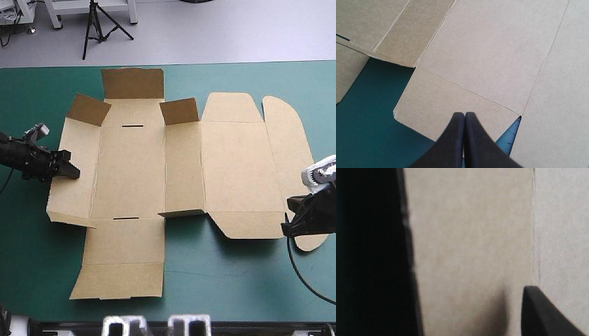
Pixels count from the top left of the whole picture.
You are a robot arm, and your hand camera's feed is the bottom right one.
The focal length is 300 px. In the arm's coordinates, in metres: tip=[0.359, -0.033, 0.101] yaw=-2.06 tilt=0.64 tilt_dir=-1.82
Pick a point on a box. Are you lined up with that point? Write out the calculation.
Box: at (476, 221)
Going straight down, the gripper lands at: (490, 307)
Gap right in the image ≈ -0.014 m
Gap up in the image ≈ 0.040 m
Image right, in the arm's axes = (cos(yaw), sin(yaw)) = (cos(-2.06), sin(-2.06)) = (-0.470, -0.883)
Image up, in the arm's axes = (-sin(yaw), cos(yaw)) = (0.883, -0.470)
Move = gap right × image right + gap up × image up = -0.014 × (-0.470, -0.883) + 0.040 × (0.883, -0.470) = (0.042, -0.006) m
Goal = tip + move = (0.359, -0.033) + (0.042, -0.006) = (0.401, -0.039) m
Length of the move = √(0.042² + (-0.006)²) = 0.042 m
Lined up (within 0.02 m)? 0.042 ≥ 0.02, so no
